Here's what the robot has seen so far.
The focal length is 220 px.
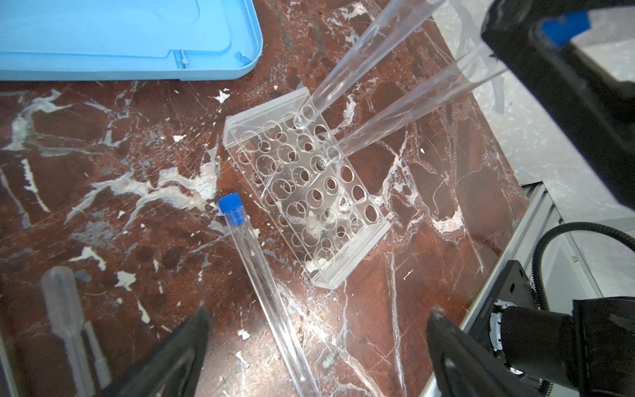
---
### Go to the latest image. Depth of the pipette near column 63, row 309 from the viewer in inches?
4.6 inches.

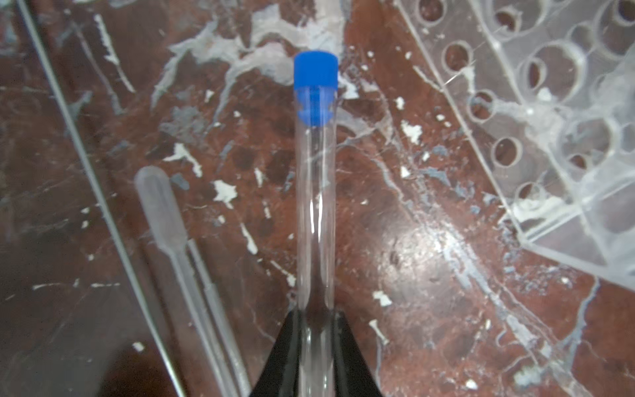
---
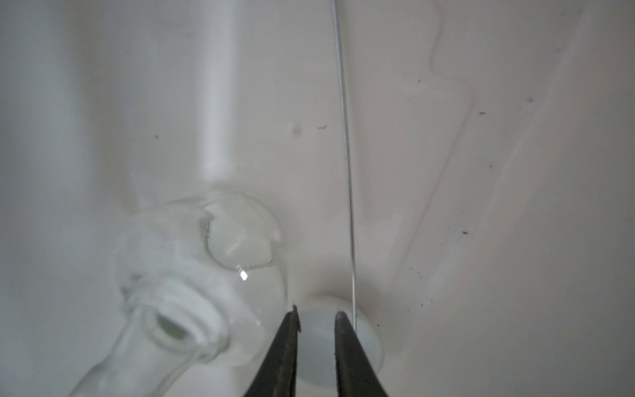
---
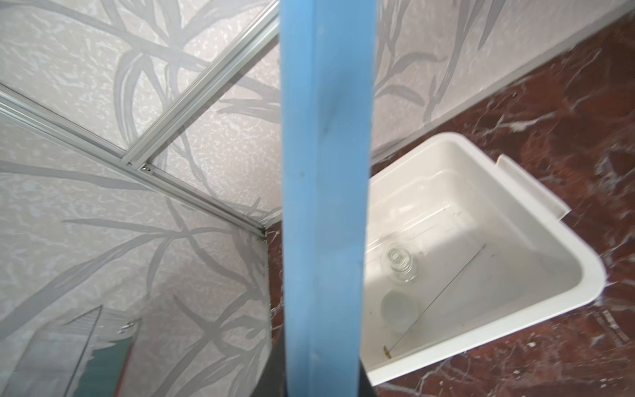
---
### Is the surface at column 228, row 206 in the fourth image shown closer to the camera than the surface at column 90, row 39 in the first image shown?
No.

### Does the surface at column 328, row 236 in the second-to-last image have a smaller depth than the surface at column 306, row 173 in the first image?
Yes.

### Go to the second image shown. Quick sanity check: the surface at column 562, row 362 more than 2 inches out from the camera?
Yes.

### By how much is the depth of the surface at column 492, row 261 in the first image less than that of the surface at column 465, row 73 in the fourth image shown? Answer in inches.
7.6 inches.

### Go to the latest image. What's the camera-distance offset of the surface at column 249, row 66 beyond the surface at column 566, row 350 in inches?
4.6 inches.

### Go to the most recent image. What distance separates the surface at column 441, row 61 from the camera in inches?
18.6 inches.

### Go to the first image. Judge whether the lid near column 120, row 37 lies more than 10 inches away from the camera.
No.

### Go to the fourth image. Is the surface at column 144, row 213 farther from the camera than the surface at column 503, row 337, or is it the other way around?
The surface at column 144, row 213.

